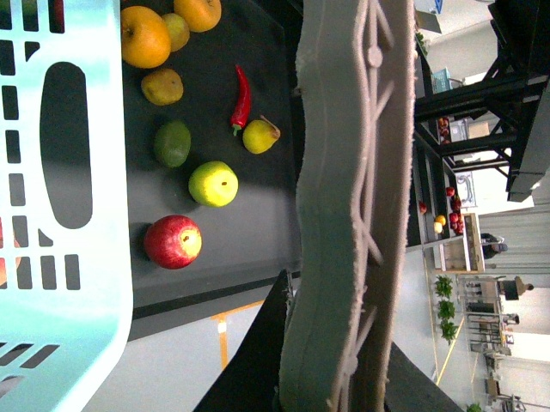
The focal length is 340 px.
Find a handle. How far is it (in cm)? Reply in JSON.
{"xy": [344, 172], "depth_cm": 6.4}
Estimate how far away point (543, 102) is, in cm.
76.0
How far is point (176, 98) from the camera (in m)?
0.547
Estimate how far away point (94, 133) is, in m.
0.207
